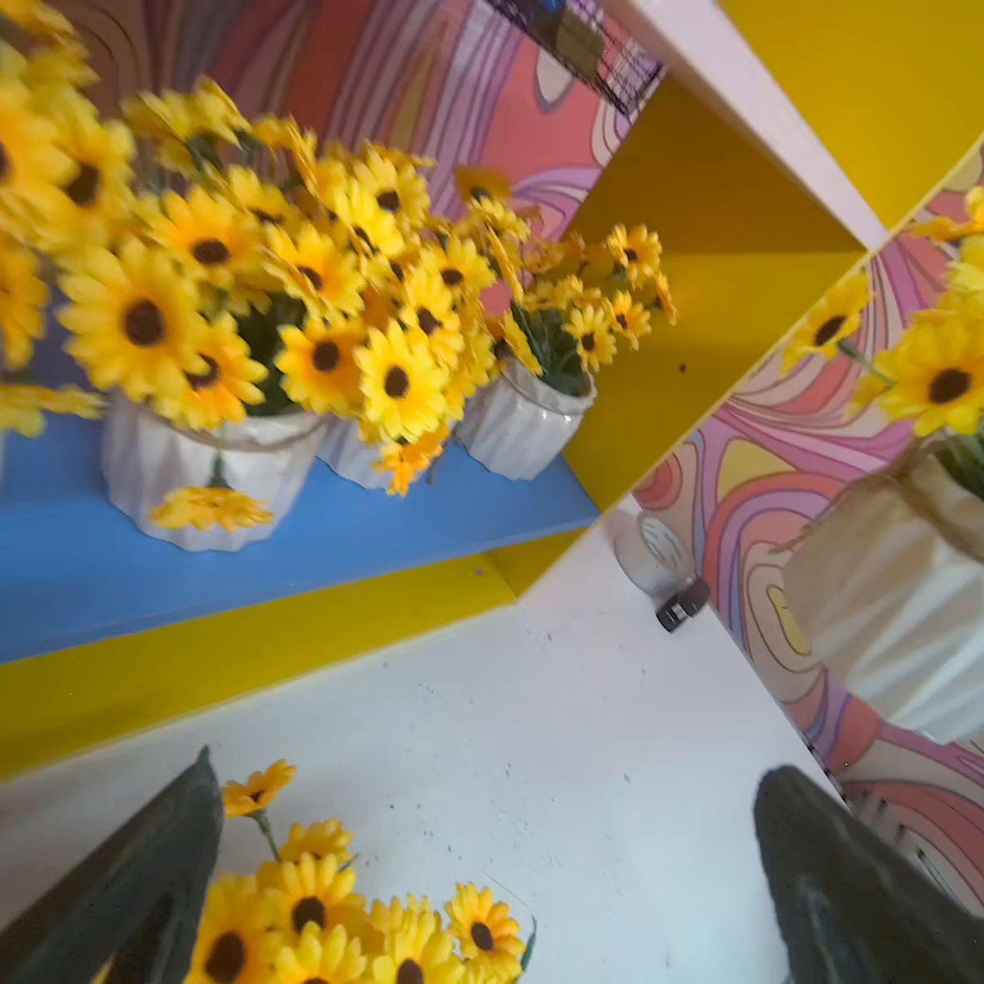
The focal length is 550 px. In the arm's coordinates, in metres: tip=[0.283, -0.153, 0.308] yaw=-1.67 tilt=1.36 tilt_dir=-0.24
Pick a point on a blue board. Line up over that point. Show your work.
Blue board: pixel (58, 579)
Going straight down, the gripper lands at: (276, 943)
Error right in the image: about -0.109 m
Error up in the image: about 0.106 m
Image right, in the arm's axes = (cos(yaw), sin(yaw)) = (cos(-1.67), sin(-1.67)) = (-0.099, -0.995)
Image up, in the arm's axes = (-sin(yaw), cos(yaw)) = (0.995, -0.099)
Move = error right * image right + error up * image up = -0.109 * (-0.099, -0.995) + 0.106 * (0.995, -0.099) = (0.116, 0.098) m
Target = tip + move = (0.283, -0.153) + (0.116, 0.098) = (0.399, -0.055) m
Distance to move = sqrt(0.116^2 + 0.098^2) = 0.152 m
Lined up before moving (within 0.02 m)? 0.152 >= 0.02, so no
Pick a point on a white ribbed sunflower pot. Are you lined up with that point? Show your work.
White ribbed sunflower pot: pixel (517, 428)
Going straight down, the gripper lands at: (276, 943)
Error right in the image: about 0.089 m
Error up in the image: about 0.284 m
Image right, in the arm's axes = (cos(yaw), sin(yaw)) = (cos(-1.67), sin(-1.67)) = (-0.099, -0.995)
Image up, in the arm's axes = (-sin(yaw), cos(yaw)) = (0.995, -0.099)
Move = error right * image right + error up * image up = 0.089 * (-0.099, -0.995) + 0.284 * (0.995, -0.099) = (0.274, -0.117) m
Target = tip + move = (0.283, -0.153) + (0.274, -0.117) = (0.557, -0.270) m
Distance to move = sqrt(0.274^2 + (-0.117)^2) = 0.298 m
Lined up (within 0.02 m)? 0.298 >= 0.02, so no
